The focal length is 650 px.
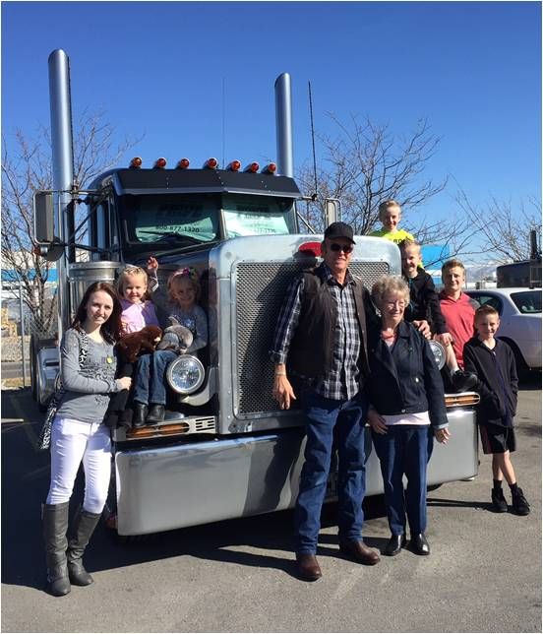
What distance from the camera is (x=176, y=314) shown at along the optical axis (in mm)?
4180

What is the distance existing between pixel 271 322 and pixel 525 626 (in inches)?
85.1

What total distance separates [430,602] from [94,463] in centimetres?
202

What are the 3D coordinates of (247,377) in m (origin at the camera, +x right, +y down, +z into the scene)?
(-0.15, 0.38, 4.13)

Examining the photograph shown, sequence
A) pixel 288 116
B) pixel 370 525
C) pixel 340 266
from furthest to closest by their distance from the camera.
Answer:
1. pixel 288 116
2. pixel 370 525
3. pixel 340 266

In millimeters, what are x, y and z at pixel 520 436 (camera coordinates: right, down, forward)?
(2778, 1331, 7289)

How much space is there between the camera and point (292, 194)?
6449 mm

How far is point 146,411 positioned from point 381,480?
1693mm

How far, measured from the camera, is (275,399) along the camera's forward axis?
4.06 meters

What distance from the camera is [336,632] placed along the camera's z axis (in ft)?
10.7

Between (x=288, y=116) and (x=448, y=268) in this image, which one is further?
(x=288, y=116)

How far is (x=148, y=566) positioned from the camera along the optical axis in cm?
411

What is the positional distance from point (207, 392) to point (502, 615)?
6.63 ft

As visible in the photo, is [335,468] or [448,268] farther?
[448,268]

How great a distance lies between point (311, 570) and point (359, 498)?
1.82 feet

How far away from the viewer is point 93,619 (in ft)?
11.3

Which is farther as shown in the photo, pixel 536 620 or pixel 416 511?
pixel 416 511

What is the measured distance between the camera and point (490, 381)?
4.84 meters

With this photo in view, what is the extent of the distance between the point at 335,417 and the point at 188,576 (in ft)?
4.28

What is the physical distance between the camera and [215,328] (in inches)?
159

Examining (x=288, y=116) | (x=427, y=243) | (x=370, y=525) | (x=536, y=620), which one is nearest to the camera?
(x=536, y=620)

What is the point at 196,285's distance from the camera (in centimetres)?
415

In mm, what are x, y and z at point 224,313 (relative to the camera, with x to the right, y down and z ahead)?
(-288, -21, 4035)
